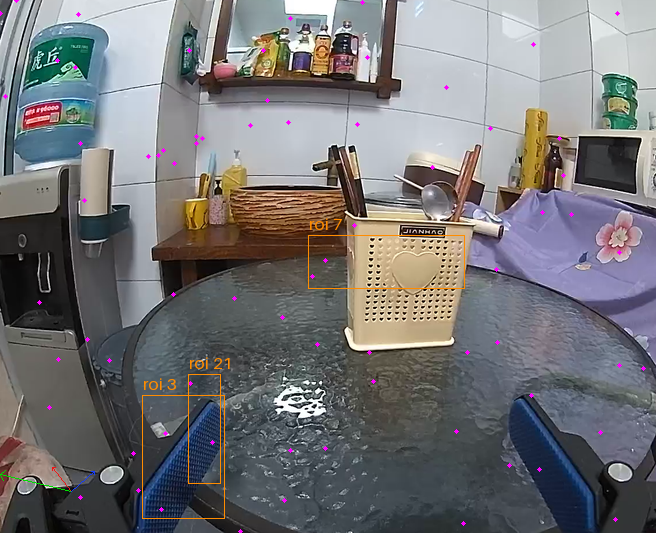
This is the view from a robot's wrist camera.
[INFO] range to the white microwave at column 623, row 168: 31.4 inches
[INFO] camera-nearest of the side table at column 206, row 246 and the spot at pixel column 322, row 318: the spot at pixel column 322, row 318
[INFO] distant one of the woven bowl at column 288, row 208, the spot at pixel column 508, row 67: the spot at pixel column 508, row 67
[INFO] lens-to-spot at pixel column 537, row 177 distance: 48.0 inches
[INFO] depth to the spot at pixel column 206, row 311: 20.5 inches
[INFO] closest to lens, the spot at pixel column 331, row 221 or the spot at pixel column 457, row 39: the spot at pixel column 331, row 221
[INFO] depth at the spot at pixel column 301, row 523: 7.2 inches
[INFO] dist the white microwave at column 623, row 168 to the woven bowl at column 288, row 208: 41.4 inches
